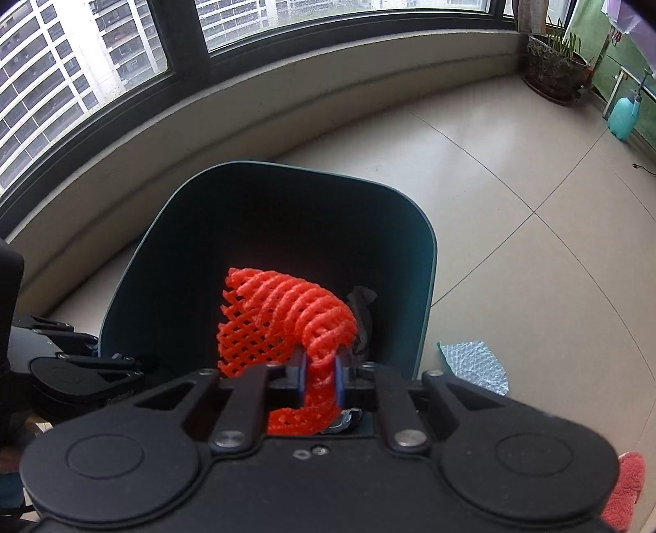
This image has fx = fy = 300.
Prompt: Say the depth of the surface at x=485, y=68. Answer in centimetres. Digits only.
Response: 85

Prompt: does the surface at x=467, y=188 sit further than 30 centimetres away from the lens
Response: Yes.

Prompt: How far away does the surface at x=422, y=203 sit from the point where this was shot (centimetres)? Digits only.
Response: 60

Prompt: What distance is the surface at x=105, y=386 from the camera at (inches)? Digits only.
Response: 6

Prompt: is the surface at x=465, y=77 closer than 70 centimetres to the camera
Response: No.

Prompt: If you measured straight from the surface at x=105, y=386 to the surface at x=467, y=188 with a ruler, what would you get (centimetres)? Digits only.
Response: 71

